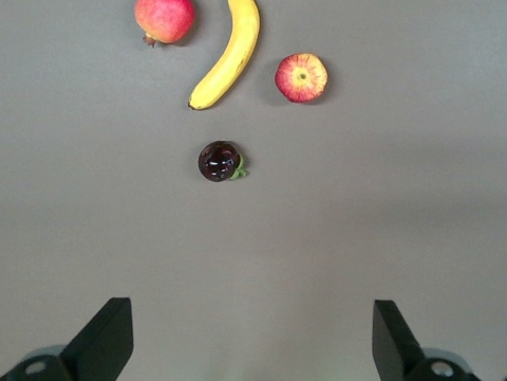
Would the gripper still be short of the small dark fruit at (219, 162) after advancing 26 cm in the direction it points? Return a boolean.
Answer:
true
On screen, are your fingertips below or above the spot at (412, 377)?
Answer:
above
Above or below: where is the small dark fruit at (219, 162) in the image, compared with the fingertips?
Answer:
above
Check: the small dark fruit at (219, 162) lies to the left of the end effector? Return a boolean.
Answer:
true
